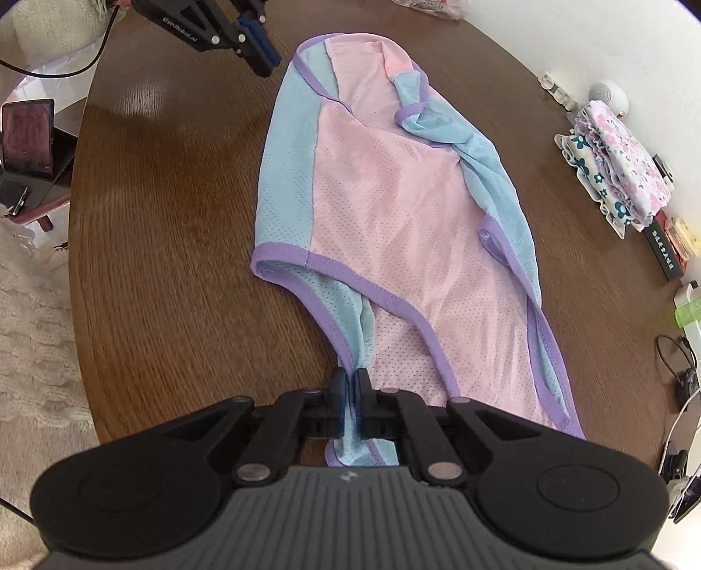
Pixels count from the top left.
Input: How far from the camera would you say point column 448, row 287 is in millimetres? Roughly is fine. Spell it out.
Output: two hundred eighteen millimetres
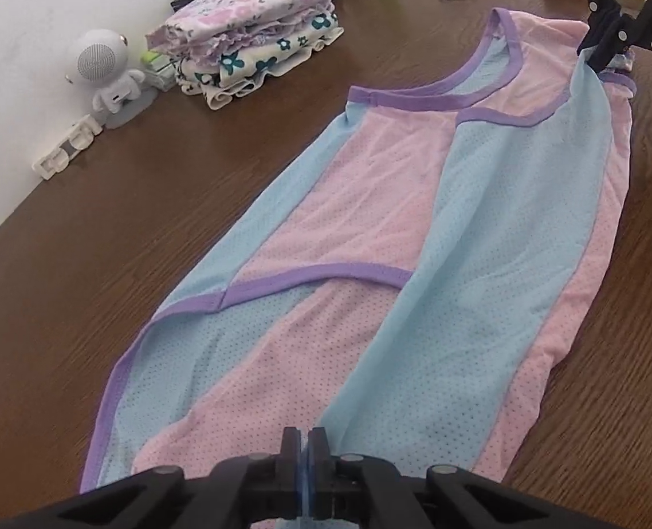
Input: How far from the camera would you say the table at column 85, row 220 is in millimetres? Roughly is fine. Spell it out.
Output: three hundred fifty-nine millimetres
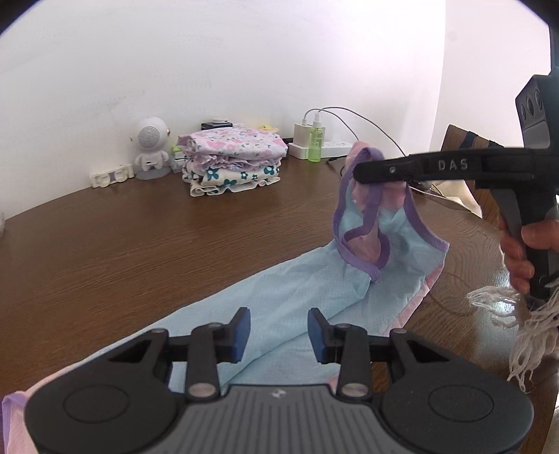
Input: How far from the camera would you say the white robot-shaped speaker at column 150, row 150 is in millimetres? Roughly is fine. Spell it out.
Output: four hundred seventy millimetres
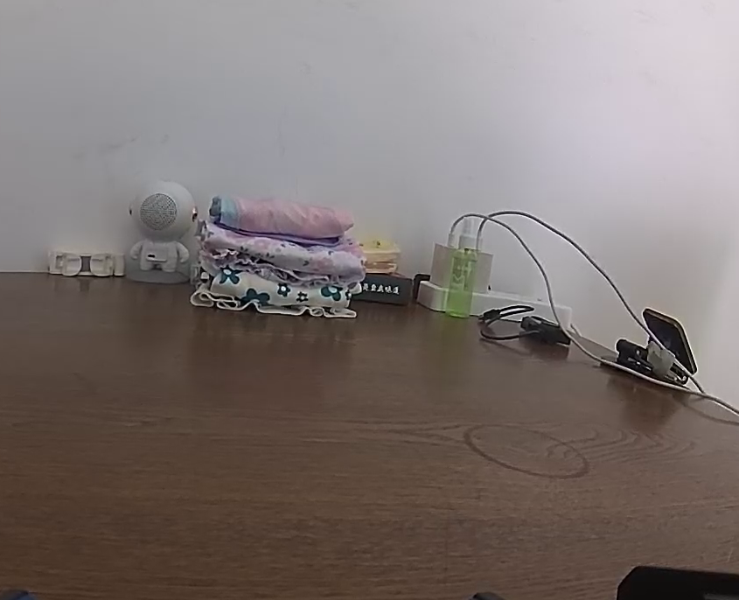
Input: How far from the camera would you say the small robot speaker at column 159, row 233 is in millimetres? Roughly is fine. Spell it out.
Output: seven hundred ninety-eight millimetres
